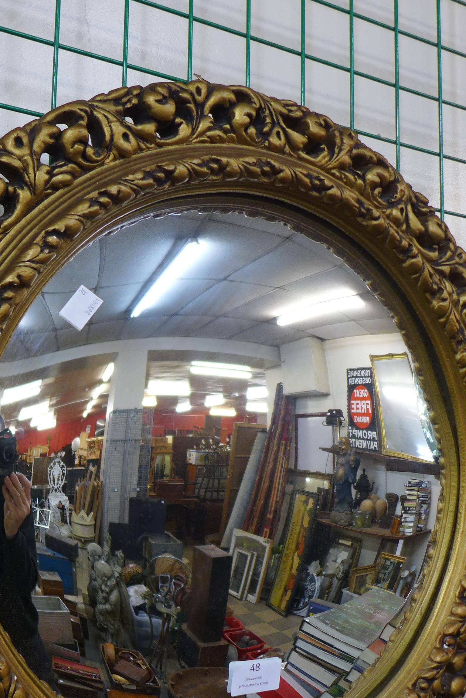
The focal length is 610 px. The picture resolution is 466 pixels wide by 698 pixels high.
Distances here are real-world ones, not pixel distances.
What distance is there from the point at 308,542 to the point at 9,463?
341 mm

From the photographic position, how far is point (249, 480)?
2.13 feet

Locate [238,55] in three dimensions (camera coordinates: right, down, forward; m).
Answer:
(0.00, -0.38, 0.86)

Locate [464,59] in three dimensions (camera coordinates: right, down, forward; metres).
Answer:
(0.37, -0.46, 1.07)

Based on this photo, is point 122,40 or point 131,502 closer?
point 131,502

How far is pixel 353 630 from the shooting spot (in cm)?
71

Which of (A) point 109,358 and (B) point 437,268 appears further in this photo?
(B) point 437,268

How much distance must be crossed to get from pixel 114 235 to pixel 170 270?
7 centimetres

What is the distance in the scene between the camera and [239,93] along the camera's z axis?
71 centimetres

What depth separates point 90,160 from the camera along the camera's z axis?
2.00 ft

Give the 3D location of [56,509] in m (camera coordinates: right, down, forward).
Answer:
(-0.17, 0.16, 0.56)

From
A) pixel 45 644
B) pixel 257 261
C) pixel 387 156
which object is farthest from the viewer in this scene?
pixel 387 156

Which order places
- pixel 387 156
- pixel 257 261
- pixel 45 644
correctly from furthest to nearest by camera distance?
pixel 387 156, pixel 257 261, pixel 45 644

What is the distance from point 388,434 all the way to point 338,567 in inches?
6.9

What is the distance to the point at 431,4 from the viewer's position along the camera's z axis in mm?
1055

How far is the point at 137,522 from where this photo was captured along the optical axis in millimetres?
592

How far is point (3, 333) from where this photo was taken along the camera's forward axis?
553 mm

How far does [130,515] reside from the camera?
1.93 feet

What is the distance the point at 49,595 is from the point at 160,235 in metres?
0.39

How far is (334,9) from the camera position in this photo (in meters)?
0.91

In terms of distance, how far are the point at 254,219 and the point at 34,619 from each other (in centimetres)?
49

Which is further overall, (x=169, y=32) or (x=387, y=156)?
(x=387, y=156)

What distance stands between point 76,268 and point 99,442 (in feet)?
0.58
